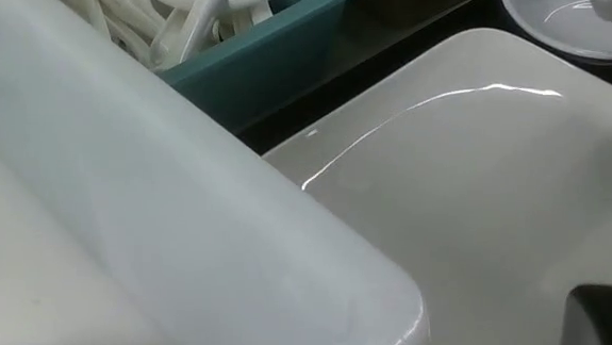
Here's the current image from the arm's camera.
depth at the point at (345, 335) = 34.7 cm
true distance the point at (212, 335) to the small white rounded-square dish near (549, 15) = 36.8 cm
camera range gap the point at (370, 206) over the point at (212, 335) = 10.5 cm
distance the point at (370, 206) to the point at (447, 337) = 10.0 cm
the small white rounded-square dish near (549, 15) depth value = 69.0 cm
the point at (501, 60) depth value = 63.5 cm
